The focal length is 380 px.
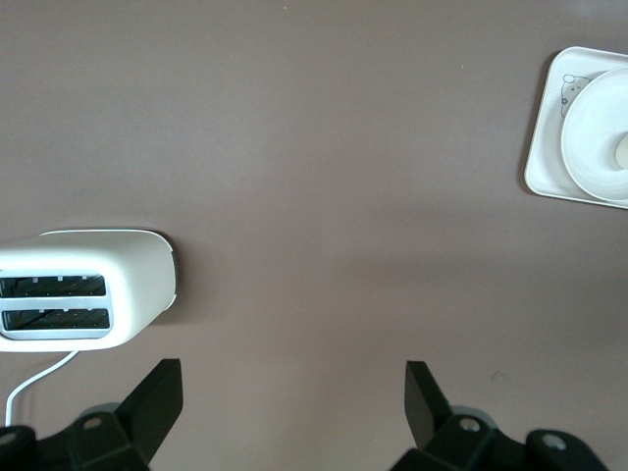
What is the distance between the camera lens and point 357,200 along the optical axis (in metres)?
0.597

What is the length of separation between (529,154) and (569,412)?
1.515 feet

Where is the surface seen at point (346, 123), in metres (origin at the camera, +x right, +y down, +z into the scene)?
(0.045, -0.177, 0.578)

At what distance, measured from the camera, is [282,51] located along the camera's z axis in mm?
558

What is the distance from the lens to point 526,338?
643 millimetres

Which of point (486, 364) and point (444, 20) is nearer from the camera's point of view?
point (444, 20)

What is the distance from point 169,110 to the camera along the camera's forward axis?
56.7 centimetres

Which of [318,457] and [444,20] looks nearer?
[444,20]

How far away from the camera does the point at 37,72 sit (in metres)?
0.553

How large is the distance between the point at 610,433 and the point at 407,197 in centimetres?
56.9

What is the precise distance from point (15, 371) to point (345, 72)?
2.364 ft

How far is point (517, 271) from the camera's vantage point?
624 millimetres

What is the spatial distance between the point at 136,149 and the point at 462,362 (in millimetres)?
631

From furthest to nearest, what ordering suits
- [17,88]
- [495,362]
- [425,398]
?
[495,362] → [17,88] → [425,398]

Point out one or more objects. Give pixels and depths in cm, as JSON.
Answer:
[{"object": "plate", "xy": [594, 147], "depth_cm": 58.2}]

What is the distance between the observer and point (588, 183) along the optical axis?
59.2 cm

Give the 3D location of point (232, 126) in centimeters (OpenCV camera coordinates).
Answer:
(-12.8, -17.2, 57.4)

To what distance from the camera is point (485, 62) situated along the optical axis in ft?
1.865
